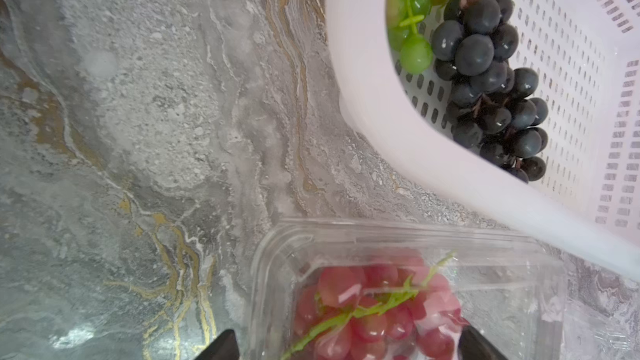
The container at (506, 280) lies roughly 20.1 cm from the fingertips.
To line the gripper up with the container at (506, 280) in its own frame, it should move 14.1 cm to the right and 8.5 cm down.
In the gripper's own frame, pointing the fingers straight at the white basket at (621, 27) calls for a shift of 26.1 cm to the right and 10.6 cm up.
